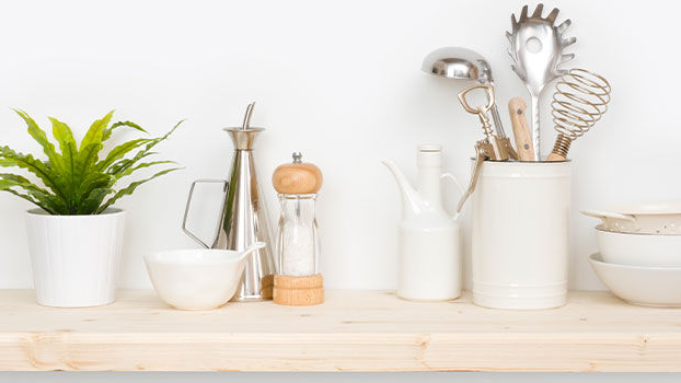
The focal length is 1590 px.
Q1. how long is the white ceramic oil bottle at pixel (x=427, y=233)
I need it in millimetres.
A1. 176 millimetres

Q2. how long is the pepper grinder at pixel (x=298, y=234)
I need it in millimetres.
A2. 171 millimetres

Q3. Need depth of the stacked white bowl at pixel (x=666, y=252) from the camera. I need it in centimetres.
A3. 172.7 centimetres

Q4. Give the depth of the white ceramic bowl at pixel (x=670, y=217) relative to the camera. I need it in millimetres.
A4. 1732 millimetres

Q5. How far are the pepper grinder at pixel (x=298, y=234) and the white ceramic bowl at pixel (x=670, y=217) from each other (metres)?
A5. 0.412 metres

